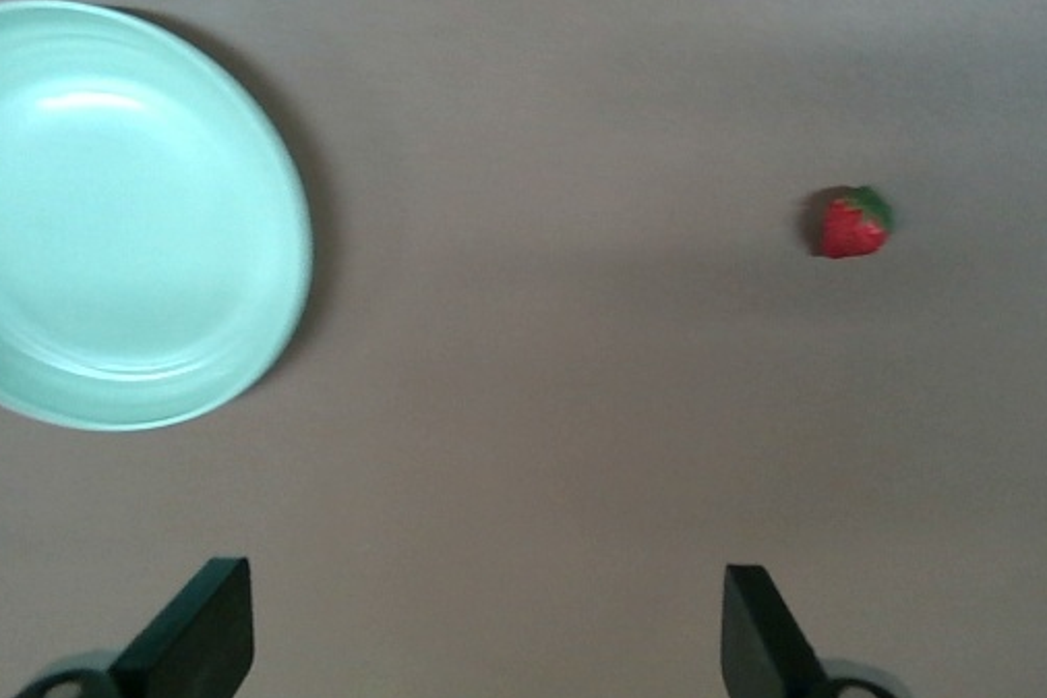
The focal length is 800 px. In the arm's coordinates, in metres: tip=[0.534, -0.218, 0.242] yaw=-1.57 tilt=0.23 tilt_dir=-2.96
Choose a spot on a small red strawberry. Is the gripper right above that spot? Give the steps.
Small red strawberry: pixel (855, 224)
Spot straight below the gripper: (495, 278)
Gap right in the image ≈ 0.166 m
Gap up in the image ≈ 0.029 m
Image right, in the arm's axes = (cos(yaw), sin(yaw)) = (cos(-1.57), sin(-1.57)) = (0.001, -1.000)
Image up, in the arm's axes = (-sin(yaw), cos(yaw)) = (1.000, 0.001)
Move = gap right × image right + gap up × image up = 0.166 × (0.001, -1.000) + 0.029 × (1.000, 0.001) = (0.029, -0.166) m
New position = tip + move = (0.534, -0.218) + (0.029, -0.166) = (0.563, -0.384) m
Distance to move = √(0.029² + (-0.166)²) = 0.169 m
Lined up (within 0.02 m)? 0.169 ≥ 0.02, so no
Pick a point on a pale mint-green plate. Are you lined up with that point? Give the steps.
Pale mint-green plate: pixel (92, 224)
Spot straight below the gripper: (495, 278)
Gap right in the image ≈ -0.190 m
Gap up in the image ≈ 0.033 m
Image right, in the arm's axes = (cos(yaw), sin(yaw)) = (cos(-1.57), sin(-1.57)) = (0.001, -1.000)
Image up, in the arm's axes = (-sin(yaw), cos(yaw)) = (1.000, 0.001)
Move = gap right × image right + gap up × image up = -0.190 × (0.001, -1.000) + 0.033 × (1.000, 0.001) = (0.033, 0.190) m
New position = tip + move = (0.534, -0.218) + (0.033, 0.190) = (0.567, -0.028) m
Distance to move = √(0.033² + 0.190²) = 0.193 m
Lined up (within 0.02 m)? 0.193 ≥ 0.02, so no
